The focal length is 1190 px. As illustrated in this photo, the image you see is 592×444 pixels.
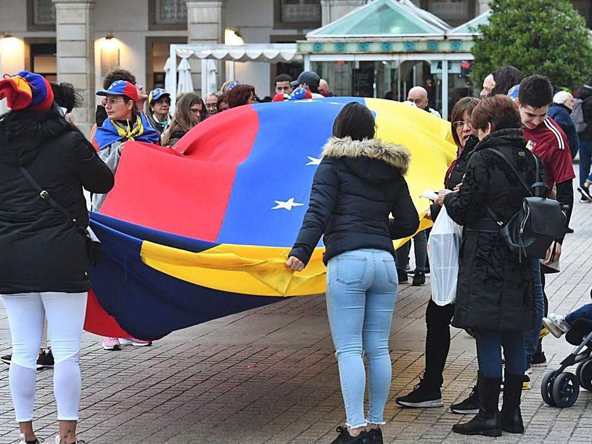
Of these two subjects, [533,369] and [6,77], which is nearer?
[6,77]

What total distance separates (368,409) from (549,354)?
260cm

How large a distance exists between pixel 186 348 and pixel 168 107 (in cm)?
274

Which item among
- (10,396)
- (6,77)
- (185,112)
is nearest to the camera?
(6,77)

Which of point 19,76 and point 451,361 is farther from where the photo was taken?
point 451,361

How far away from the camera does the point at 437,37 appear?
2599 centimetres

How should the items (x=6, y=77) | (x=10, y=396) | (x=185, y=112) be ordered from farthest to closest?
(x=185, y=112) > (x=10, y=396) > (x=6, y=77)

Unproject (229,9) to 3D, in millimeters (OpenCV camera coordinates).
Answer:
(-1928, -6195, 34760)

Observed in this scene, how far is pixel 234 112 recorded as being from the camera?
942 centimetres

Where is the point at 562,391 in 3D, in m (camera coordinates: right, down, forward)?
(1.64, 1.04, 7.36)

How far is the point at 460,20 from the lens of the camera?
33.8 meters

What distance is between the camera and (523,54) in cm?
2487

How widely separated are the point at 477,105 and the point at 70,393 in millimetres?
2803

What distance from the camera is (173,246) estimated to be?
700 cm

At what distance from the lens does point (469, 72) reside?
26.3 meters

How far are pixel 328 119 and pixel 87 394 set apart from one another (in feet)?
9.13

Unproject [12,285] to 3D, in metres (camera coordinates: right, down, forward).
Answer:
(-1.45, 0.32, 6.08)

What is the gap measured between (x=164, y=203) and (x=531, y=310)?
266 cm

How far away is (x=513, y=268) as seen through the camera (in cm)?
660

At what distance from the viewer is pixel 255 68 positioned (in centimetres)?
3364

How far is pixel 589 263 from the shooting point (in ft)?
43.7

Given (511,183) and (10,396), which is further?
(10,396)

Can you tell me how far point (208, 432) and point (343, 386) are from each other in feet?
3.46
